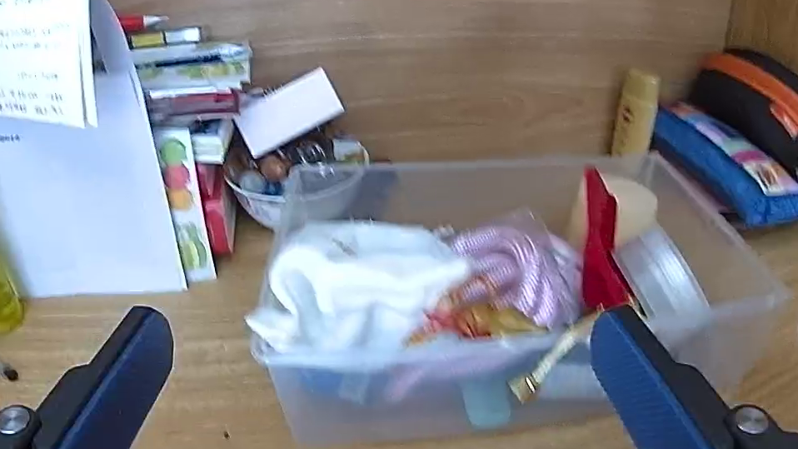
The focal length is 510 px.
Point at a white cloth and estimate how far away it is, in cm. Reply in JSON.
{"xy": [348, 283], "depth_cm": 19.0}
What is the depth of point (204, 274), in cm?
33.6
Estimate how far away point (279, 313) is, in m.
0.20
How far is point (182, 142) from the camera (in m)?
0.30
